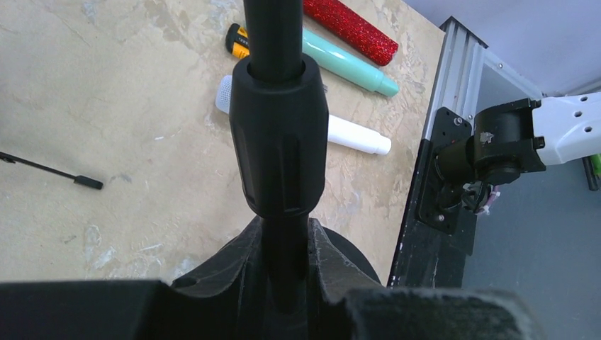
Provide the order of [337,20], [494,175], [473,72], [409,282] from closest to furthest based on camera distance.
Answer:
[494,175], [409,282], [337,20], [473,72]

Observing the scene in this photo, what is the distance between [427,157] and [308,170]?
43.1 centimetres

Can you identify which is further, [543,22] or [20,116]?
[543,22]

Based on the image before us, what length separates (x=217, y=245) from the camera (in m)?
0.325

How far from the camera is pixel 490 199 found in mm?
493

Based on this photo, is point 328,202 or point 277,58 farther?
point 328,202

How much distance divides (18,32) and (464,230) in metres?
0.591

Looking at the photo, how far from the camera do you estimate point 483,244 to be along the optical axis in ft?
1.535

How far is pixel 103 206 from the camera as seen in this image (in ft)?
0.959

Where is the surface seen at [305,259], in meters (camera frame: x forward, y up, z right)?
(0.091, -0.026, 0.000)

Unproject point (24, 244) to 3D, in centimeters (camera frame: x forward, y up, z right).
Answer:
(26.3, -6.2, -24.5)

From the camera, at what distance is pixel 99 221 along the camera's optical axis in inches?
11.34

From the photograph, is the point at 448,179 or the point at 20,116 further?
the point at 448,179

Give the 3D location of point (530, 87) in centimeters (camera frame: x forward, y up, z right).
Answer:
(62.2, 17.6, 46.5)

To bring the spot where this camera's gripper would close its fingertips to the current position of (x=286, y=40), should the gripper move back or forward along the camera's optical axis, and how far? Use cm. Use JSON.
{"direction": "back", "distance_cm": 8.9}

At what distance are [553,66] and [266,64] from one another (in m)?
0.741

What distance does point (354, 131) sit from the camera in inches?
15.42

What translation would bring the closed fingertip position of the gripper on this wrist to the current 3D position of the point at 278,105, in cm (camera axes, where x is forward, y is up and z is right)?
(-8.5, 3.8, 0.3)

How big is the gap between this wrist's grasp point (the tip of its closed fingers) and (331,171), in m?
0.256

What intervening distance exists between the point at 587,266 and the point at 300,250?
2.322ft

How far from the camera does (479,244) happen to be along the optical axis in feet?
1.524

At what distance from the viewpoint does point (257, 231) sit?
0.113m

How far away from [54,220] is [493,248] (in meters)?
0.566

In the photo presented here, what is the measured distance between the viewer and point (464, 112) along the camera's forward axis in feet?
1.729

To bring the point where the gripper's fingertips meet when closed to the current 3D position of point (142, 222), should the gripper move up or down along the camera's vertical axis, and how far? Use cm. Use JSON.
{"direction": "down", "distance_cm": 2.6}

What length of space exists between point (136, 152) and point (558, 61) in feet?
2.405

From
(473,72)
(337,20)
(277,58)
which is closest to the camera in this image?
(277,58)
